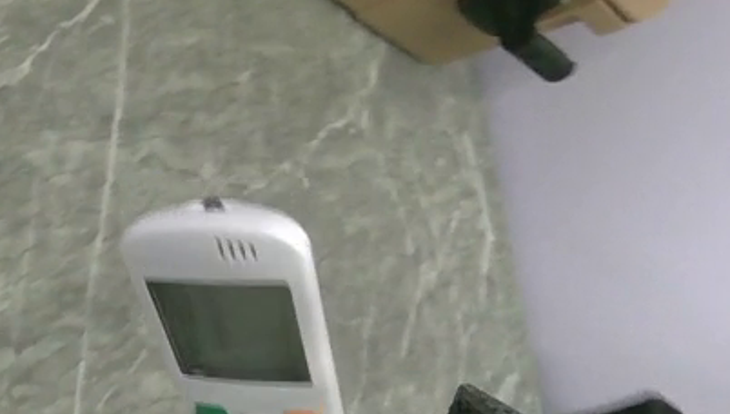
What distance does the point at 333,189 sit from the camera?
58.3 centimetres

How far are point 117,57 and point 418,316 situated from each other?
312mm

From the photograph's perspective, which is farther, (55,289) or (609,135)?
(609,135)

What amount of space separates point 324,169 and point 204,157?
111mm

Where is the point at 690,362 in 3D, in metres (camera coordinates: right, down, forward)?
(0.273, 0.134, 0.700)

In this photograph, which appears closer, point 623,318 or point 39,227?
point 39,227

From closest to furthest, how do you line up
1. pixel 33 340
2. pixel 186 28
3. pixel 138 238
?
pixel 138 238
pixel 33 340
pixel 186 28

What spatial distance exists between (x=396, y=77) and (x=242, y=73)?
0.173 metres

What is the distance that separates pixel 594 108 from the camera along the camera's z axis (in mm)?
733

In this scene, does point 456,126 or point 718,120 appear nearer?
point 718,120

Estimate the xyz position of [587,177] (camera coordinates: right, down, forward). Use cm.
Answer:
(19.3, -2.4, 74.2)

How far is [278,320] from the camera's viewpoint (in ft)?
0.614

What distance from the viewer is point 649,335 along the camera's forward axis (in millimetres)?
720

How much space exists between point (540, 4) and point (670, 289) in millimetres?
297

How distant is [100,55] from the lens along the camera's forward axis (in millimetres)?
449

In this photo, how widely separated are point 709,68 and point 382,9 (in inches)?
10.43

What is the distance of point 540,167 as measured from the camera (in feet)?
2.515

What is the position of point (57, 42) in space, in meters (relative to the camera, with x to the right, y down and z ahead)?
(-0.171, -0.092, 0.428)

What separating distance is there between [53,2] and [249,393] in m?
0.315

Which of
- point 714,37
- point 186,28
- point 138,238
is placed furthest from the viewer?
point 714,37

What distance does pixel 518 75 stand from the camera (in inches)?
30.46

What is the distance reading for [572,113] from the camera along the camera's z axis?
0.745 meters

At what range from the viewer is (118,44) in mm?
460
